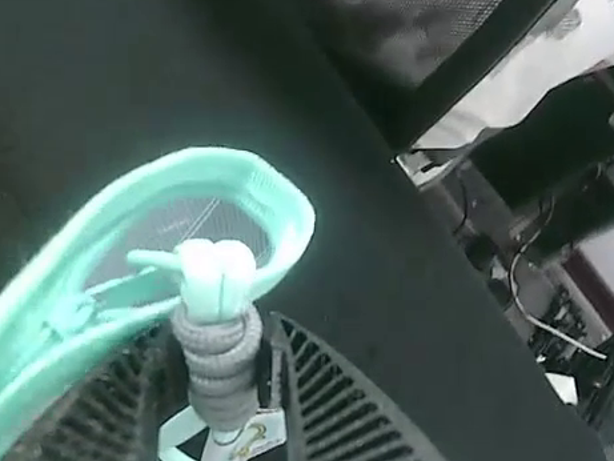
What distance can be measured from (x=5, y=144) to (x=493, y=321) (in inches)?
14.87

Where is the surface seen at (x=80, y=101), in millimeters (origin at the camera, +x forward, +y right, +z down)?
(397, -150, -85)

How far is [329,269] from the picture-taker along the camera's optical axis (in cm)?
43.6

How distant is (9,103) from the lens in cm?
37.2

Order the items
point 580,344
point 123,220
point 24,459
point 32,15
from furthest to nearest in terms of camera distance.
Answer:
point 580,344
point 32,15
point 123,220
point 24,459

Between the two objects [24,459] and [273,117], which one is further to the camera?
[273,117]

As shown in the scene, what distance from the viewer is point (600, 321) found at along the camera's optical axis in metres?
1.42

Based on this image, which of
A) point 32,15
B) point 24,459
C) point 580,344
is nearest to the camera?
point 24,459

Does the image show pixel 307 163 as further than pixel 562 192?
No

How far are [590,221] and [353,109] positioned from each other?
1012 millimetres

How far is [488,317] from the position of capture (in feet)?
1.61

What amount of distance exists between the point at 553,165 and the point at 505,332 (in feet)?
2.84

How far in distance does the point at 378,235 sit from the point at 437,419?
141mm

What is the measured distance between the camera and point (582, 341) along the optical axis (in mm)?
1356

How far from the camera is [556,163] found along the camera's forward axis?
4.135 feet

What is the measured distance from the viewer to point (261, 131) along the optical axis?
46.3cm

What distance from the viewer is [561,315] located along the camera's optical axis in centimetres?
138.2

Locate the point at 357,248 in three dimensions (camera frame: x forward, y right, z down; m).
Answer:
(0.457, 0.038, 0.014)

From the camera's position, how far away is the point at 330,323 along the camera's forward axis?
0.42m

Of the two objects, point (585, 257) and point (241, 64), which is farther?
point (585, 257)

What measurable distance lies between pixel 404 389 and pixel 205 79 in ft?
0.88

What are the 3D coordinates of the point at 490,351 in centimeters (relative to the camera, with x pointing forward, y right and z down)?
(47.8, 14.2, 9.4)
